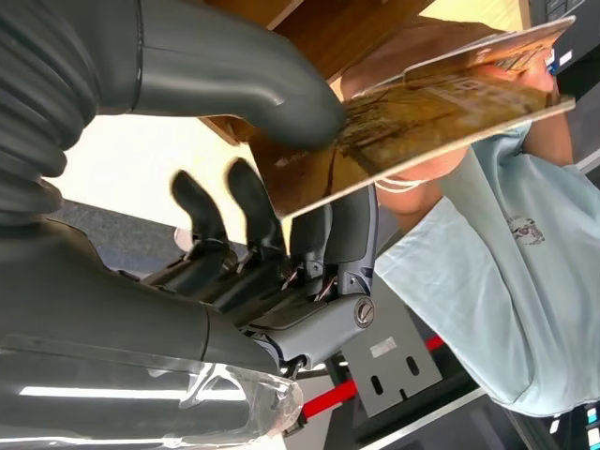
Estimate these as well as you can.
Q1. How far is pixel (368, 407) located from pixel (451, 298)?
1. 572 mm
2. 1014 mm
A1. 1.

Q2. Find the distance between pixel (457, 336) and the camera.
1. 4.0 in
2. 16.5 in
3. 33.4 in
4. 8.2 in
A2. 2.

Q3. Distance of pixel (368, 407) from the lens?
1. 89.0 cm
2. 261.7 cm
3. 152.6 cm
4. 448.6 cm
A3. 1.

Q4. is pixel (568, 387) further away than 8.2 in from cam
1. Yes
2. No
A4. 1.

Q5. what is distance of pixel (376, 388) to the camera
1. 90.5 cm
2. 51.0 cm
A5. 1.

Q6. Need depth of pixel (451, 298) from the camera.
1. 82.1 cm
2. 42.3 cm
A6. 2.

